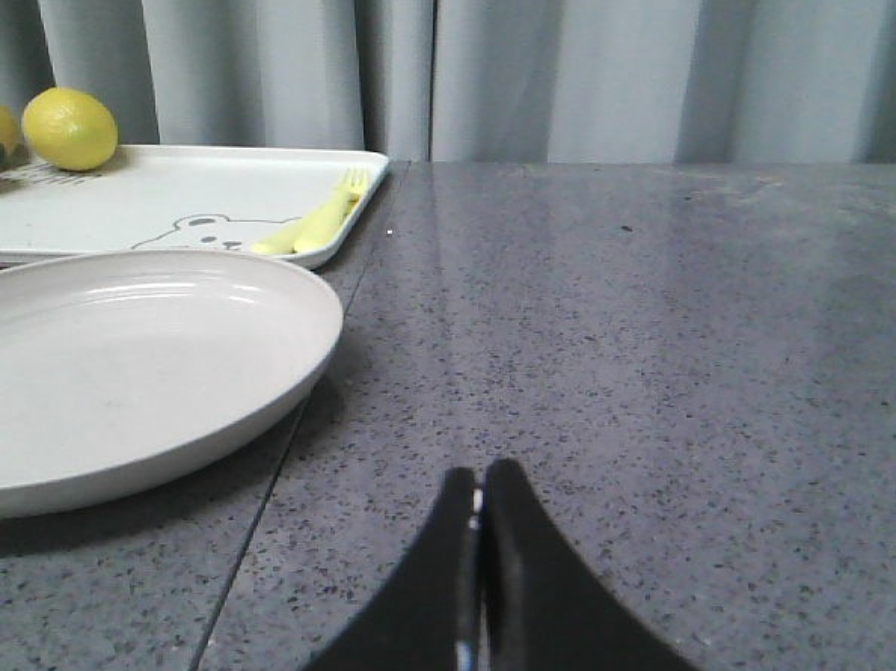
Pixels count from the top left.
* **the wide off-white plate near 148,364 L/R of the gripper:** Left.
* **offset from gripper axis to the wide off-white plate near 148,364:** 14.9 cm to the left; 6.3 cm down.
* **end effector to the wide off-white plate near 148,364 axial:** 20.0 cm.
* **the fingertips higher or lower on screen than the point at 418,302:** Lower.
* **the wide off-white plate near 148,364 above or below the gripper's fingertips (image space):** Above.
